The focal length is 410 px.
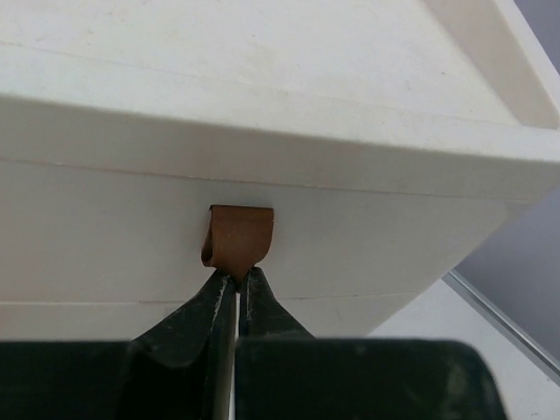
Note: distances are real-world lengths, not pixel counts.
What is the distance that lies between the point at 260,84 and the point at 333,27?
6.2cm

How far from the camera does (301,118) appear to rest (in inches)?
4.27

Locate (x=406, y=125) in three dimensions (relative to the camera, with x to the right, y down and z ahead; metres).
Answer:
(0.037, -0.025, 0.124)

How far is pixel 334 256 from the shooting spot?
0.537 feet

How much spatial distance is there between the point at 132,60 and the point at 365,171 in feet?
0.242

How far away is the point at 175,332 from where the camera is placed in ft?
0.272

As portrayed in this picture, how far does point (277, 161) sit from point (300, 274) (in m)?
0.072

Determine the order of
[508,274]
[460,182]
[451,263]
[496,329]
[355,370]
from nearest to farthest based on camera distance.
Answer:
[355,370]
[460,182]
[451,263]
[496,329]
[508,274]

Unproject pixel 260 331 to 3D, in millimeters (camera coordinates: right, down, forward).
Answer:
(-4, 25, 85)

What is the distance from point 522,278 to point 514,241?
0.146 ft

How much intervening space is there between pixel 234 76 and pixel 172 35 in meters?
0.024

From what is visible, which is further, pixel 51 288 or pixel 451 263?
pixel 451 263

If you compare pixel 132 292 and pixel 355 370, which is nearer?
pixel 355 370

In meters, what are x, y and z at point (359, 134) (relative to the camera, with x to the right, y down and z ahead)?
(0.021, -0.020, 0.114)

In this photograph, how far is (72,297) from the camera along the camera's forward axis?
0.478 ft

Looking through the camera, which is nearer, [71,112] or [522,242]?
[71,112]

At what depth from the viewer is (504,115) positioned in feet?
0.571

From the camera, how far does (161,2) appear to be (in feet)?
0.450

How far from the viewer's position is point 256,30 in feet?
0.484

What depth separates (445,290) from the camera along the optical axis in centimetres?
44.2

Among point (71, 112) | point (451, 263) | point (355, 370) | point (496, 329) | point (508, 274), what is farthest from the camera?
point (508, 274)

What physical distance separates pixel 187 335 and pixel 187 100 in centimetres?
5.4

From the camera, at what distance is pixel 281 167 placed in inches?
4.46
